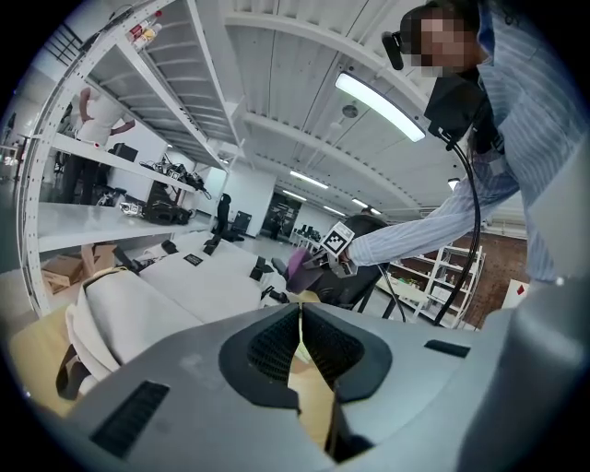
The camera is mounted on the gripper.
Input: How far away does the surface at (397, 159) sit from the point where this was shot?
Options: 1.0 m | 4.6 m | 2.1 m | 9.8 m
Output: 2.1 m
Input: I want the one farther from the camera, the cloth seen at (297, 266) or the surface at (174, 241).
Options: the cloth seen at (297, 266) | the surface at (174, 241)
Output: the cloth seen at (297, 266)
Input: Report the point-to-point distance between the cloth seen at (297, 266) and the surface at (174, 241).
Options: 0.4 m | 0.6 m
Output: 0.4 m
Input: how far away is the surface at (397, 159) from the surface at (413, 136)
Options: 0.6 m | 2.2 m | 4.3 m | 1.1 m
Output: 1.1 m
Input: Depth-wise, how much farther is the surface at (356, 194) than the surface at (413, 136)?
Options: 5.3 m | 3.3 m
Output: 3.3 m
